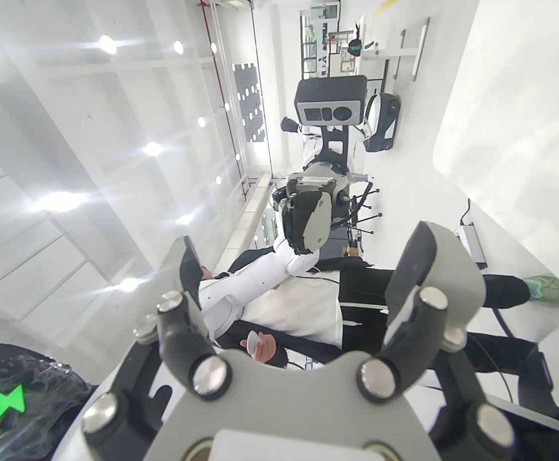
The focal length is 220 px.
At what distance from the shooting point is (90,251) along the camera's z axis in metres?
3.409

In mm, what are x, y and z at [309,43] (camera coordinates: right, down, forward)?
(739, -4446, 4952)

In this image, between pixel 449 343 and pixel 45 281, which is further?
pixel 45 281

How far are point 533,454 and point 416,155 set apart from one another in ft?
7.097

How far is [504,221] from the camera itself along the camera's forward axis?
0.310 metres

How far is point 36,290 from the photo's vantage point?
2.908m

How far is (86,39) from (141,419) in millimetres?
4921

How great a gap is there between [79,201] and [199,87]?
132.78 inches

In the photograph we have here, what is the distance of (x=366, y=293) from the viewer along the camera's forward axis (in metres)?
0.810

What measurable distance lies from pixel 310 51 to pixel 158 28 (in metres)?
3.161

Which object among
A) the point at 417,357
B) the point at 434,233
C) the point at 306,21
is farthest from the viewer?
the point at 306,21

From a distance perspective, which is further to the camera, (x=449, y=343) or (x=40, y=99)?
(x=40, y=99)

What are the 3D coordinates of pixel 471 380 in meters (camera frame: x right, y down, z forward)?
(0.060, 0.046, 0.065)

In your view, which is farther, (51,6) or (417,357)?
(51,6)

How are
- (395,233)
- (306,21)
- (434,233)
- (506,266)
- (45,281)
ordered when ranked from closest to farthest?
(434,233) < (506,266) < (395,233) < (45,281) < (306,21)

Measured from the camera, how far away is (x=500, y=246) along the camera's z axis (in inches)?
42.66

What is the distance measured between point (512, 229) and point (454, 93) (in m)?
0.328

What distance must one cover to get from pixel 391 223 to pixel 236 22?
6.034 m

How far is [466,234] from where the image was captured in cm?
125.2

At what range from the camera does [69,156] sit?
313.4 centimetres

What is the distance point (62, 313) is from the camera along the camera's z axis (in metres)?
3.116

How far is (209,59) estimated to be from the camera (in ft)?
16.894

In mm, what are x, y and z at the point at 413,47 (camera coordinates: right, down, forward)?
(1312, -1781, 1958)
